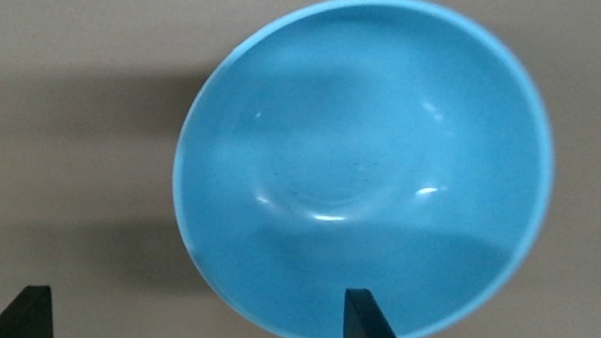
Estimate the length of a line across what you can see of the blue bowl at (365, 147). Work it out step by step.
Physical size ~ 13.4 cm
Opposite edges: (174, 188), (551, 153)
Size in the image = sqrt((551 - 174)**2 + (188 - 153)**2) = 379 px
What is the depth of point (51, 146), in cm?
22.9
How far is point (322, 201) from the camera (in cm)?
22.2
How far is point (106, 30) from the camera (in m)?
0.22
